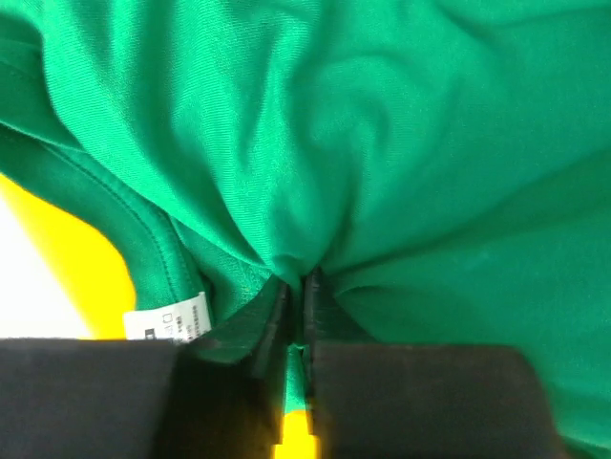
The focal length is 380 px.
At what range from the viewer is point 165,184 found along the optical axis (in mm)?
122

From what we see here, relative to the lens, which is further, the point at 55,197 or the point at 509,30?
the point at 55,197

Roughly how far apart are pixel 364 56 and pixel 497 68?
3.6 centimetres

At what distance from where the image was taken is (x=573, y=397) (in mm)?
126

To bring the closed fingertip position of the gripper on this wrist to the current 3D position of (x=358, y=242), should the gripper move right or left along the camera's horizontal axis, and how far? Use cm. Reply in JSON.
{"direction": "right", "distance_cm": 2.0}

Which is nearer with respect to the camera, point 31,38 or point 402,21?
point 402,21

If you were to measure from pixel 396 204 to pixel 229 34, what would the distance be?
0.07 meters

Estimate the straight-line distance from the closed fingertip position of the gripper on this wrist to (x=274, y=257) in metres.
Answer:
0.03

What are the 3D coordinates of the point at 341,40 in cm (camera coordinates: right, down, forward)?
(0.8, -5.3, 10.5)

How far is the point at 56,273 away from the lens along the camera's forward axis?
5.59 inches

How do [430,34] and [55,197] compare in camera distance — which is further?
[55,197]

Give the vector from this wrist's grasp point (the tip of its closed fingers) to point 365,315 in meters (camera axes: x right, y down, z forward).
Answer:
(0.024, 0.012, -0.016)

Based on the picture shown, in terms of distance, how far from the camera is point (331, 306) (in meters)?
0.10

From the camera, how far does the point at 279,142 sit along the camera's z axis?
0.11 metres

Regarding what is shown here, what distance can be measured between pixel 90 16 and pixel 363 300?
0.403ft

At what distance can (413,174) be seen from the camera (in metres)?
0.11

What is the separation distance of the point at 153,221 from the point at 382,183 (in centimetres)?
8.4

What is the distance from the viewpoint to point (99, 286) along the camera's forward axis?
14.1cm

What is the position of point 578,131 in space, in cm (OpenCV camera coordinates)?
(7.3, -2.7, 10.2)

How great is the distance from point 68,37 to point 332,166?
0.288 feet

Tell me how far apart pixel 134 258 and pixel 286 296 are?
67 mm

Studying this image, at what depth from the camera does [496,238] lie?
11.6 centimetres

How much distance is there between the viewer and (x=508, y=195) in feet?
0.37

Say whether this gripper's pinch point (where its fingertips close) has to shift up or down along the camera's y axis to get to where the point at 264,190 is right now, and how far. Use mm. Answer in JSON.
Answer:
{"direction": "up", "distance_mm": 30}

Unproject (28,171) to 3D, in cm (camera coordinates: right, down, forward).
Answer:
(-10.3, -2.0, 13.4)
